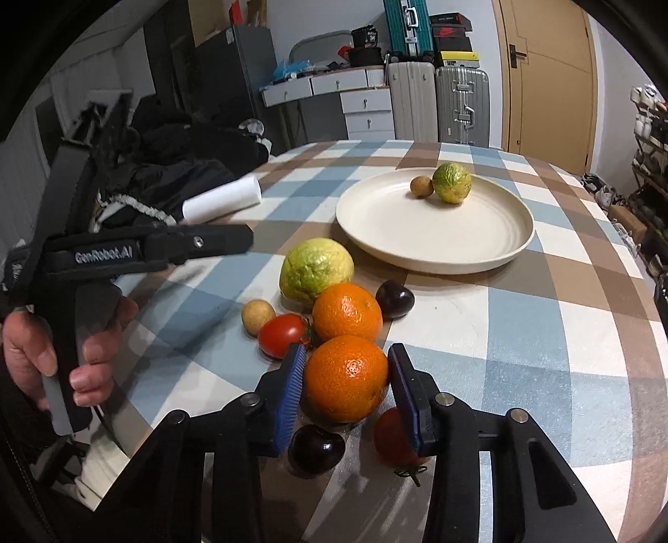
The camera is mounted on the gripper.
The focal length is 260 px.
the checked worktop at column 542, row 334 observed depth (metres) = 0.140
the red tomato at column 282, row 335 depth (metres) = 0.147
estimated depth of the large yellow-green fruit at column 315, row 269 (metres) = 0.161
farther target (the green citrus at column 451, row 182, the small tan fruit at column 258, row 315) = green citrus
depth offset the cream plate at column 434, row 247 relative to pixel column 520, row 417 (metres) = 0.156
